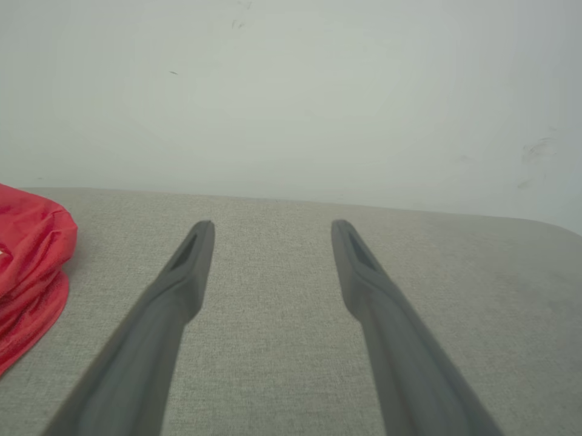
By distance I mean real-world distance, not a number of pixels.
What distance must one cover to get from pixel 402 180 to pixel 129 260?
1.939 ft

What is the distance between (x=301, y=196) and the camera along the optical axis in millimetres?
665

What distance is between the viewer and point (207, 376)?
0.687ft

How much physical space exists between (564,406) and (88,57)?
29.61 inches

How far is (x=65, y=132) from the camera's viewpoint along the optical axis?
0.524m

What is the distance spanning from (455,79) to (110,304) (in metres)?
0.696

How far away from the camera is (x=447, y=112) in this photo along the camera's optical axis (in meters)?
0.623

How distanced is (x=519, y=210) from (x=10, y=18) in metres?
1.163

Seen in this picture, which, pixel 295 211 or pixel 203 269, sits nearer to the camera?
pixel 203 269

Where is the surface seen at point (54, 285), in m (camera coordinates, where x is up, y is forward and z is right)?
(-0.059, 0.246, -0.206)

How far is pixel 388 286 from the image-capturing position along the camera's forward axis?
0.076 m

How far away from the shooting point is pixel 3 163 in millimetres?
533

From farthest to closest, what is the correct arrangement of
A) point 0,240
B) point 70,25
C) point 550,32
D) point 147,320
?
point 550,32, point 70,25, point 0,240, point 147,320

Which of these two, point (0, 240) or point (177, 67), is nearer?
point (0, 240)

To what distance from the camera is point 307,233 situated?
1.281 ft

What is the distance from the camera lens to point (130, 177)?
0.584 meters

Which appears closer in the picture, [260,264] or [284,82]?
[260,264]

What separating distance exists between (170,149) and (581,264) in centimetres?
72.6

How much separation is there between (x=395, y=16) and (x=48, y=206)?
0.604 metres

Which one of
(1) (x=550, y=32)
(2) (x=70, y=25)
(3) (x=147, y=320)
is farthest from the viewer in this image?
(1) (x=550, y=32)

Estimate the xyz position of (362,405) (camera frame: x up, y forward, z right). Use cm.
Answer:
(-13.4, 21.3, 5.1)

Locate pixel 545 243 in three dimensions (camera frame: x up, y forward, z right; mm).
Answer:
(-43, 497, 430)

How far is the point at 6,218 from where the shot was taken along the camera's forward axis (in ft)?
0.810
